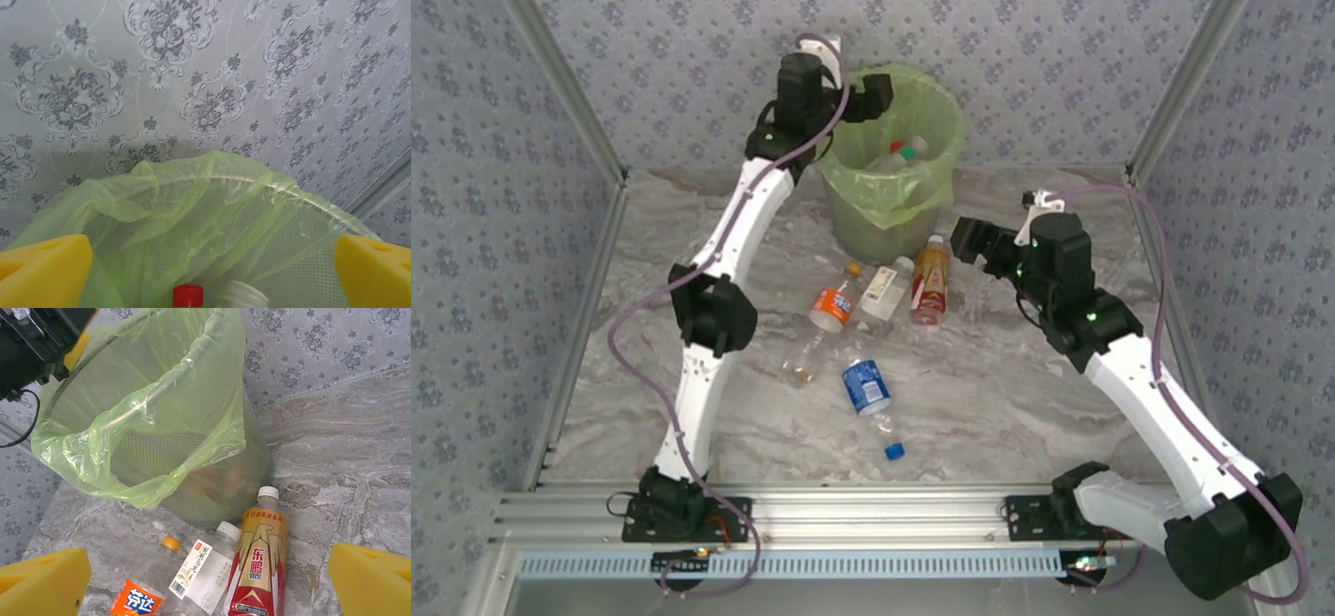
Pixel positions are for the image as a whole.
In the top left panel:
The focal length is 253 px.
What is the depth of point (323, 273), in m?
0.205
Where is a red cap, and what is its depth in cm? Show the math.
Pixel: (188, 296)
Endpoints: (172, 296), (203, 296)
Size in pixels = 203 - 172 = 31 px
Actual size: about 3.1 cm
Distance = focal length * actual size / size in pixels = 253 * 3.1 / 31 = 25.3 cm
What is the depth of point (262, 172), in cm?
19.8
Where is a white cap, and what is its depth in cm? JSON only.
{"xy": [244, 296], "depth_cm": 25.3}
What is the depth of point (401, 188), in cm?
58.8
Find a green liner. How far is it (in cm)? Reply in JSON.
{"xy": [193, 193], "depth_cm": 16.9}
